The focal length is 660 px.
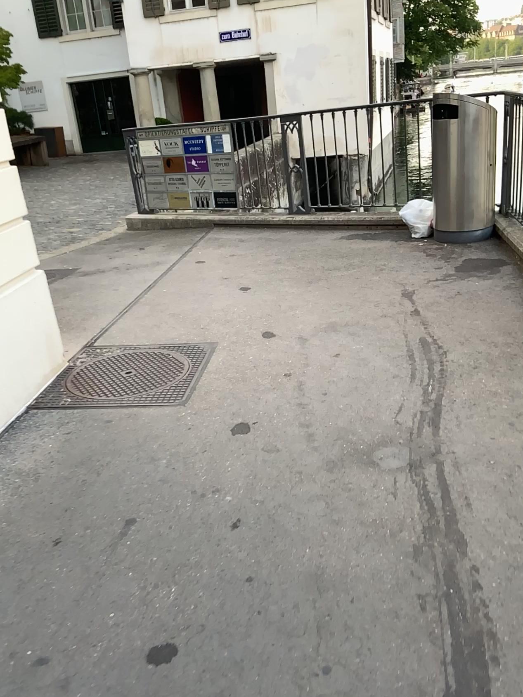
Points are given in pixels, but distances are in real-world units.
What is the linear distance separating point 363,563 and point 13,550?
3.83ft

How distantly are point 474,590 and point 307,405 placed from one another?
1309 mm

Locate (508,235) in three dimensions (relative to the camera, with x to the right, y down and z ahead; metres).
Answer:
(1.85, -0.85, 4.92)

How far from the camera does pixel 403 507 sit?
2.24m

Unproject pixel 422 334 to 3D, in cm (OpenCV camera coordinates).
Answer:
(90, -8, 368)

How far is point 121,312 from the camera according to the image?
181 inches

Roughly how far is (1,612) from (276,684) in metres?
0.87

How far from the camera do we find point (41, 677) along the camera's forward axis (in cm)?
172

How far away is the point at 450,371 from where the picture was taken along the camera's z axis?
3.18 m

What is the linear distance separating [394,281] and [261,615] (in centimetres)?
324

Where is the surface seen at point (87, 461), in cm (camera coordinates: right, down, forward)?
(-72, 47, 274)

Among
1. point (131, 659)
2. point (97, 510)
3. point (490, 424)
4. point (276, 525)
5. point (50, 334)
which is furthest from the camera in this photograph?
point (50, 334)

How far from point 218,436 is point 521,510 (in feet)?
4.13

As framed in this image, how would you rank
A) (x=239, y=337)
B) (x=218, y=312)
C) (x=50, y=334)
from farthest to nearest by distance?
(x=218, y=312) > (x=239, y=337) > (x=50, y=334)

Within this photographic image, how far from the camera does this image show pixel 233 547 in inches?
84.2

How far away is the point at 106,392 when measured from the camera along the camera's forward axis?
11.1ft

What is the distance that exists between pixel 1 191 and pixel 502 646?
112 inches

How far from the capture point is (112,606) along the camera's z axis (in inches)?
76.2

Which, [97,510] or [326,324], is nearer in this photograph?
[97,510]

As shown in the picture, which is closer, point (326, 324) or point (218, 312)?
point (326, 324)

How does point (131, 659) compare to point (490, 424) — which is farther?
point (490, 424)

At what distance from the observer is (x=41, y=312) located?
352cm

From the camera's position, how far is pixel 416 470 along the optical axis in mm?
2432
